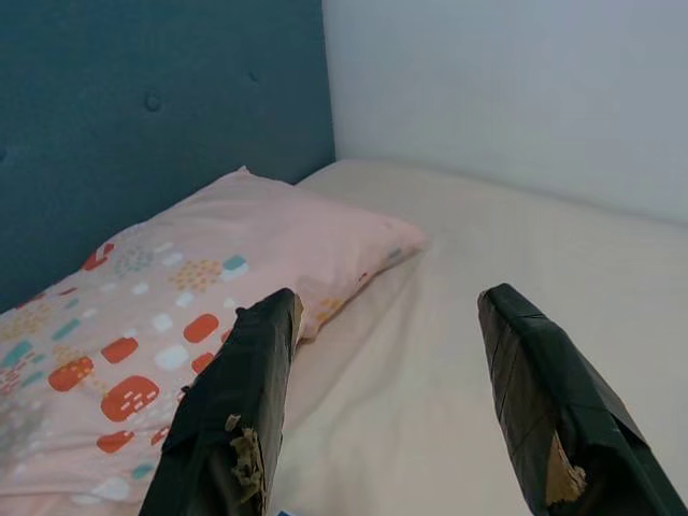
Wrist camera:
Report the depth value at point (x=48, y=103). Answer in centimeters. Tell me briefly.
Close to 54.5 cm.
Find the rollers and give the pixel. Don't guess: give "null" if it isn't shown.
null
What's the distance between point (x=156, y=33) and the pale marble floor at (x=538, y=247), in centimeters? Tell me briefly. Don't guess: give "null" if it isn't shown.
null
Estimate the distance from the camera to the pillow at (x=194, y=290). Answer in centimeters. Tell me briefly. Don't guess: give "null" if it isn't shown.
About 48.8 cm.
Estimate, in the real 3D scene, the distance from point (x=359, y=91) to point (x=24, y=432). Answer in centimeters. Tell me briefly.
Just about 82.1 cm.
